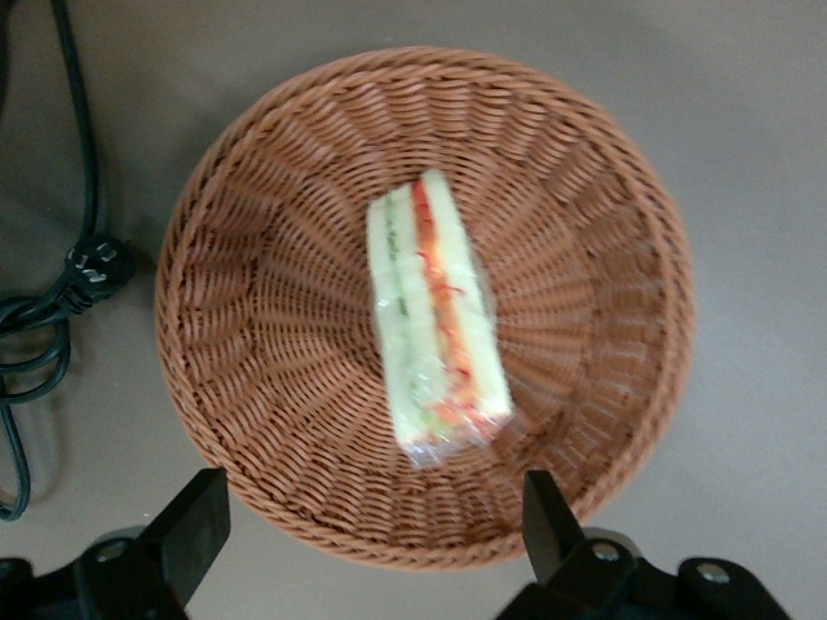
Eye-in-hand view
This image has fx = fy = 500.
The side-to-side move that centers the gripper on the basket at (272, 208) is 3 inches left.
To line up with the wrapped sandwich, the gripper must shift right.
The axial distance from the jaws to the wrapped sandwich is 3 inches.
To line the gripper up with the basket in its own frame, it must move 4 inches up.
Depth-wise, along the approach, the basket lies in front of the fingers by 6 inches.
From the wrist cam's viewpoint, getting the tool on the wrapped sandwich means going up.
